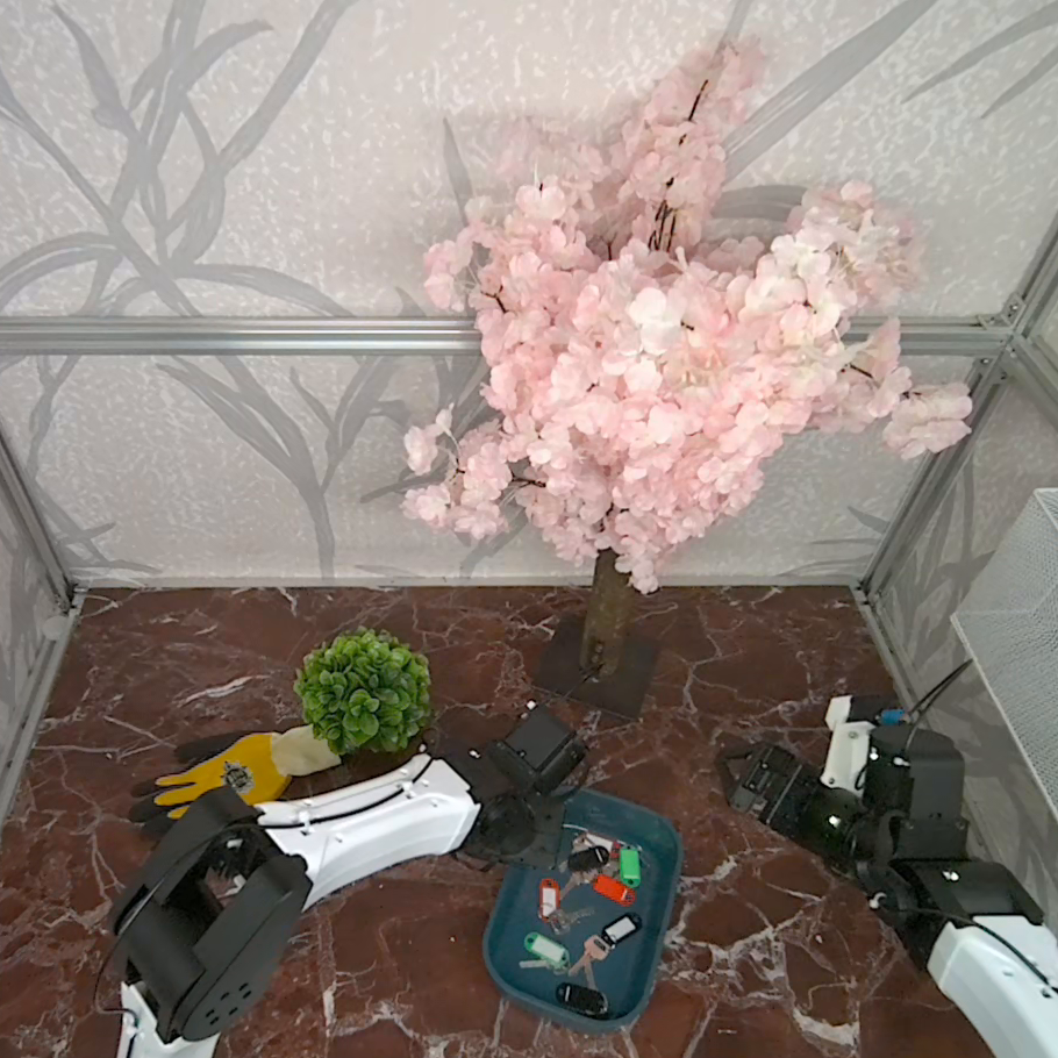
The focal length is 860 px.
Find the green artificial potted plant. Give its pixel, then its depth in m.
(365, 690), 0.935 m
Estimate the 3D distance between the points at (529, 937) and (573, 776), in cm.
23.7
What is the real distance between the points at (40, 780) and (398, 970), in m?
0.491
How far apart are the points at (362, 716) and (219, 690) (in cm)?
26.2
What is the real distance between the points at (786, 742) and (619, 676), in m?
0.220
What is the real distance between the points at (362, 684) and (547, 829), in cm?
25.8
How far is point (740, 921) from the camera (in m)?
0.918
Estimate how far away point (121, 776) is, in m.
1.029
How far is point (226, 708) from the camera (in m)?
1.098
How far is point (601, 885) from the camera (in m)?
0.946
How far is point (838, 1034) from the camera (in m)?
0.842
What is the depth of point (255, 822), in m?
0.528
